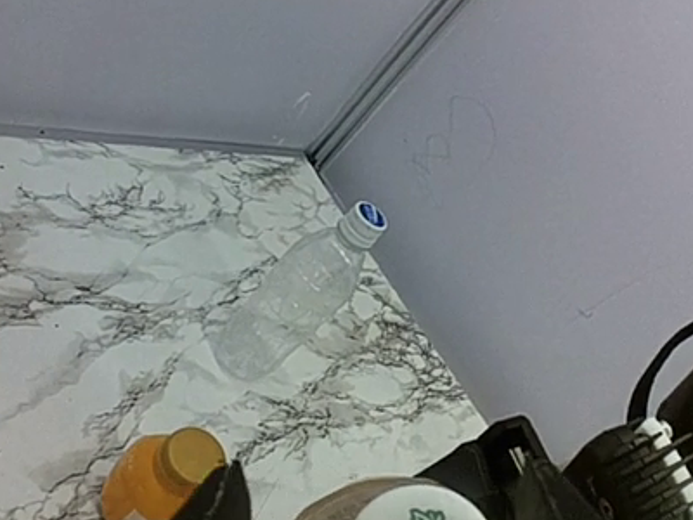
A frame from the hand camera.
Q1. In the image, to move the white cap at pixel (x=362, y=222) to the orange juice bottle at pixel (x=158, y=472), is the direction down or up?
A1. Down

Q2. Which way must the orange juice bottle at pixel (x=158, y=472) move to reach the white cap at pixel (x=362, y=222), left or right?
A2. Right

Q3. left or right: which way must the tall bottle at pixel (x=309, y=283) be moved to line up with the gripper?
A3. Right

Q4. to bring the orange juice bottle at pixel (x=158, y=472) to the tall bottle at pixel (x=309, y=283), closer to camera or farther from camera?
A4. Farther

